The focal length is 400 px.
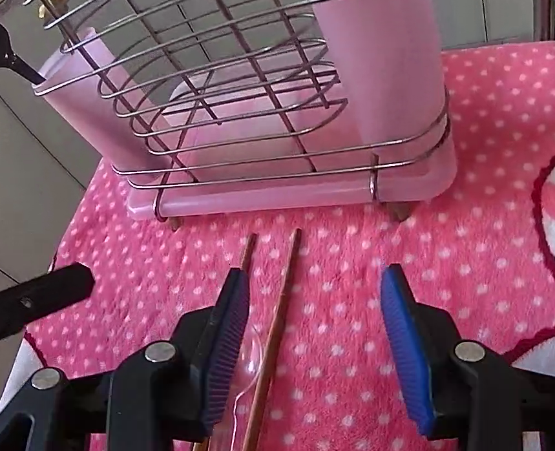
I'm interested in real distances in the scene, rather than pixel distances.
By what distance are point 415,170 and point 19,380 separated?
39.3cm

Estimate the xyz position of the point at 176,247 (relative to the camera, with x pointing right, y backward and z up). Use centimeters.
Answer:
(-8.5, -32.9, -1.9)

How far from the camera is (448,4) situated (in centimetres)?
84.8

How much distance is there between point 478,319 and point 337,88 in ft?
0.65

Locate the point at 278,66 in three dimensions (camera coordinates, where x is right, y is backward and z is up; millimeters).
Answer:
(0, -323, 135)

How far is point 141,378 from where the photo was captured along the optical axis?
7.5cm

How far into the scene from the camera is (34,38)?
0.91m

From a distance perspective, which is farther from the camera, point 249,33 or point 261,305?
point 249,33

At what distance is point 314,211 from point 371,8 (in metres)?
0.17

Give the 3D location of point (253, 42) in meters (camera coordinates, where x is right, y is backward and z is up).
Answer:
(-0.075, -1.043, 0.512)

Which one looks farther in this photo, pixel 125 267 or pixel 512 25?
pixel 512 25

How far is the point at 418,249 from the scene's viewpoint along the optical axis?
0.794ft

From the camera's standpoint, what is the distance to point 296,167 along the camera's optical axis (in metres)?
0.27

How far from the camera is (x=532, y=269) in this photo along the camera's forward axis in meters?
0.20

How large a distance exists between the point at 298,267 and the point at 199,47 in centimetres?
99.3

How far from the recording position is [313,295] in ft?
0.84

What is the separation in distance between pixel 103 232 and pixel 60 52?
189mm

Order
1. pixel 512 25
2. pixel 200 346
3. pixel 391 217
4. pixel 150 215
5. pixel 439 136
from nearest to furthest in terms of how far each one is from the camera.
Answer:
pixel 200 346 < pixel 439 136 < pixel 391 217 < pixel 150 215 < pixel 512 25

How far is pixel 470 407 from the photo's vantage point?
68 mm

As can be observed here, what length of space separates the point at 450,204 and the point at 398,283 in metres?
0.15

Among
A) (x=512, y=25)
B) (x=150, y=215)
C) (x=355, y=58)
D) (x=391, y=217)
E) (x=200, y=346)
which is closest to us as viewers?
(x=200, y=346)

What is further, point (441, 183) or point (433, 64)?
point (441, 183)

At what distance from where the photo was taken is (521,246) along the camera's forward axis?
21.0 cm
